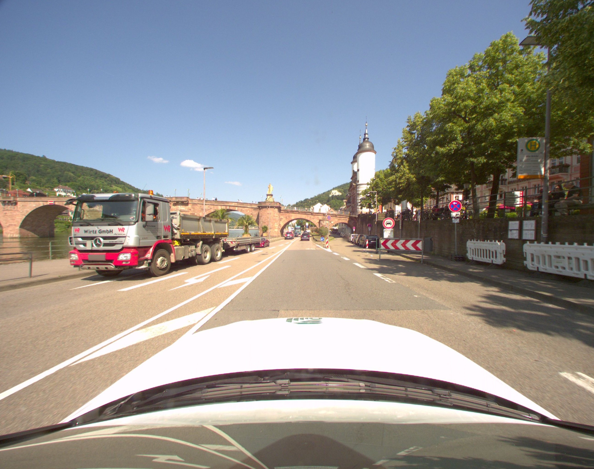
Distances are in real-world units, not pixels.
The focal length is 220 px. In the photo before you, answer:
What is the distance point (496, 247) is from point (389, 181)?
42.0ft

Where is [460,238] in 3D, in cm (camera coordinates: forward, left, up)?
(1159, -829, -29)

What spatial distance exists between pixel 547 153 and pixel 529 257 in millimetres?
3316

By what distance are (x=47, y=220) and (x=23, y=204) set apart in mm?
7799

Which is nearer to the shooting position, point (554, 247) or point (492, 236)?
point (554, 247)

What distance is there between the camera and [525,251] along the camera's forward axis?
7.25 meters

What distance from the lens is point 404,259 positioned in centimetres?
1265

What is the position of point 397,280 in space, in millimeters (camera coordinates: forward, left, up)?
(7103, -3080, -1490)

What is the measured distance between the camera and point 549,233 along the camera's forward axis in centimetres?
692

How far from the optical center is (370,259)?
13.0m

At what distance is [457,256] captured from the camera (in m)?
11.0

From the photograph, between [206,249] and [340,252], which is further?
[340,252]

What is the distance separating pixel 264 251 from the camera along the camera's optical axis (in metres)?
20.5

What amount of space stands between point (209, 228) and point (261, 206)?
49006mm

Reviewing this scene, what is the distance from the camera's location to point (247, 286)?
656 centimetres

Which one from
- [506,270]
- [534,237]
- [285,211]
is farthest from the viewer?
[285,211]

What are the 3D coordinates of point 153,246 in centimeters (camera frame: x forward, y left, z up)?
(823, 547, -50)

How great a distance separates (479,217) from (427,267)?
12.2ft

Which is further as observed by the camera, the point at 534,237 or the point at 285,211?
the point at 285,211

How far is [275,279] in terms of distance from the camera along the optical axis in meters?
7.37

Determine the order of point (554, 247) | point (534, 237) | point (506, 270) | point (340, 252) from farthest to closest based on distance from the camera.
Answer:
point (340, 252), point (506, 270), point (534, 237), point (554, 247)

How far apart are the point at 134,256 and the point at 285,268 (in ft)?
18.1

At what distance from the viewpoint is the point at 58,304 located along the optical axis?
17.2 feet
